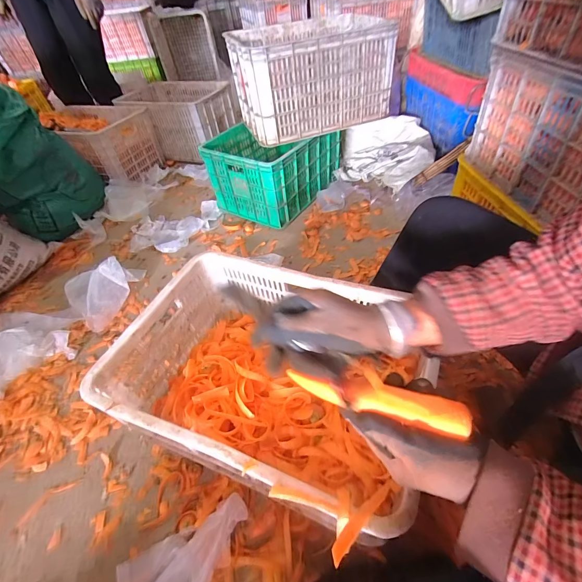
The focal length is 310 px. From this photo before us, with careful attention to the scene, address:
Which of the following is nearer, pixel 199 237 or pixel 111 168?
pixel 199 237

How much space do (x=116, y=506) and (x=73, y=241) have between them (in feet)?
3.273

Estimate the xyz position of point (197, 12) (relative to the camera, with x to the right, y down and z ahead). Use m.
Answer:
(-0.584, -1.777, 1.975)

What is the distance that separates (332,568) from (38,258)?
1.284 m

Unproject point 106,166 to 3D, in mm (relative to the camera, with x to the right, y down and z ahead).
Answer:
(-782, -536, 1371)

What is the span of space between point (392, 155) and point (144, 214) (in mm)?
1039

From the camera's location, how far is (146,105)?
4.782 feet

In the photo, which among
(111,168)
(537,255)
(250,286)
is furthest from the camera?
(111,168)

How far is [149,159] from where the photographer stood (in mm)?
1552

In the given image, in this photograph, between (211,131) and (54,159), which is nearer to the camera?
(54,159)

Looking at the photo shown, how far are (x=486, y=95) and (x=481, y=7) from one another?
0.355 meters

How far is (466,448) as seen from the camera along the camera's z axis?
26.8 cm

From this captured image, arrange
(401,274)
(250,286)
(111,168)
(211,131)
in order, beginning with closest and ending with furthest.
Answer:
(401,274)
(250,286)
(111,168)
(211,131)

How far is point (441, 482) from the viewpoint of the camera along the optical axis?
10.20 inches

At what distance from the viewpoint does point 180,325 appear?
699 mm

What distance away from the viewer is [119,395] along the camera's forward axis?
0.588 meters

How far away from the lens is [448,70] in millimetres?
1109

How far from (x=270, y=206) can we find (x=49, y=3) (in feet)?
4.577

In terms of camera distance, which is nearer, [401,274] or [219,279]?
[401,274]

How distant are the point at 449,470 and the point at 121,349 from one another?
532mm

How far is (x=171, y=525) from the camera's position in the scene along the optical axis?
60.5 centimetres

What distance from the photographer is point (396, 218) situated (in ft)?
3.586

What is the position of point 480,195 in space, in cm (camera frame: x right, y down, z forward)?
(49.5, -25.0, 78.3)
